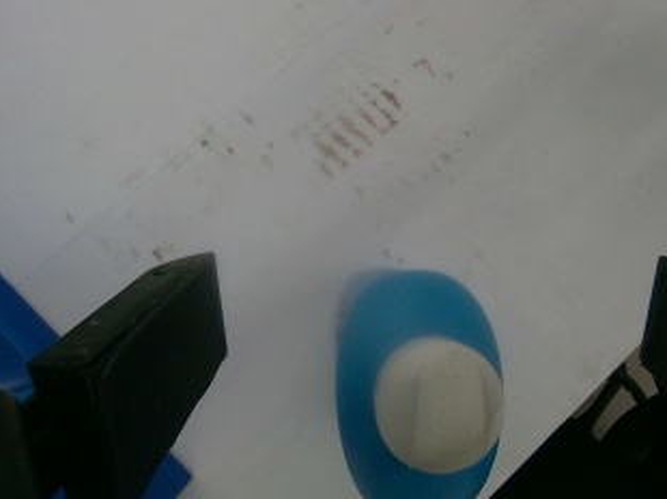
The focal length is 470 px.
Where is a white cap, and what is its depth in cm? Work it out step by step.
Pixel: (440, 401)
Edges: (375, 405), (502, 405)
Apparent size = 502 - 375 = 127 px
Physical size ≈ 3.1 cm
Distance = focal length × physical size / apparent size = 470 × 3.1 / 127 = 11.5 cm
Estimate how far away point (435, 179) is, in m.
0.315
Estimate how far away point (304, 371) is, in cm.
29.6
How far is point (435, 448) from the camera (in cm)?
10.8
